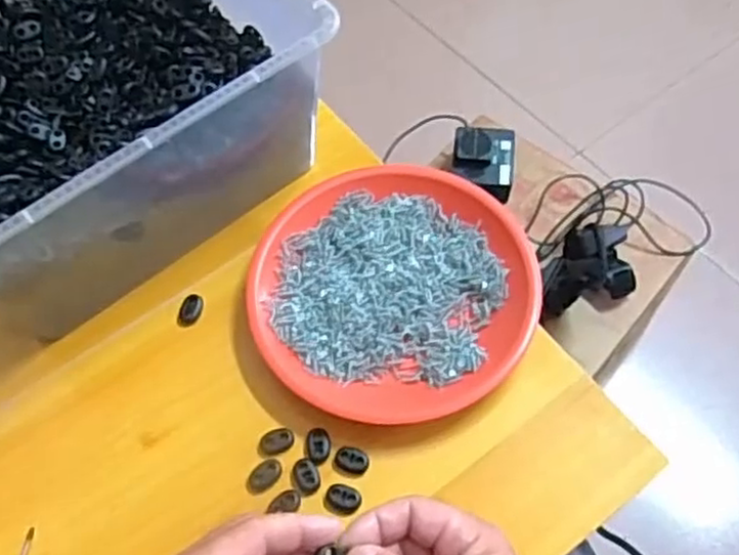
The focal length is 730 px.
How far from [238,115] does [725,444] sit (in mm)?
821

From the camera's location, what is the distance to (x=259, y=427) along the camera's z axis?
0.48m

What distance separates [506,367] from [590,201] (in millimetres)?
455

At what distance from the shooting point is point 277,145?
548 mm

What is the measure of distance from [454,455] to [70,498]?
24.5 cm

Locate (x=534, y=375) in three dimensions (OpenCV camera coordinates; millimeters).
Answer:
(112, 66, 495)

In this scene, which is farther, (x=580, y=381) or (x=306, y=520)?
(x=580, y=381)

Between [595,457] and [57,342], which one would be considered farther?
[57,342]

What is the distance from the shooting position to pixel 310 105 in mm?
536

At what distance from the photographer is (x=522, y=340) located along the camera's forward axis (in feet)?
1.58

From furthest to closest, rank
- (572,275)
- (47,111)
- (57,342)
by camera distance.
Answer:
(572,275), (47,111), (57,342)

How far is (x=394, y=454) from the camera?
466mm

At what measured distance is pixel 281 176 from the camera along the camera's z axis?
576 mm

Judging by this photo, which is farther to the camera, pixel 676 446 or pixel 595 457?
pixel 676 446

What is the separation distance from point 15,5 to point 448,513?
530 mm

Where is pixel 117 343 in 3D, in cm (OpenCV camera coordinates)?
(-18.0, 4.7, 52.2)

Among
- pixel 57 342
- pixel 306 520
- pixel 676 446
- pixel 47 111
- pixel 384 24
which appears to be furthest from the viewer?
pixel 384 24

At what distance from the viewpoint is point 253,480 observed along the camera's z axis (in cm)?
46.3

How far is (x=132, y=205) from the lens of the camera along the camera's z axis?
47.3 centimetres

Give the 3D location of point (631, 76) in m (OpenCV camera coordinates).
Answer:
(0.461, -0.354, 1.292)

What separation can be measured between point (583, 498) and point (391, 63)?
111.6cm

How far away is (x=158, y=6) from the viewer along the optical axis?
60.0 cm

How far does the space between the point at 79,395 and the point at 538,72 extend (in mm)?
1130
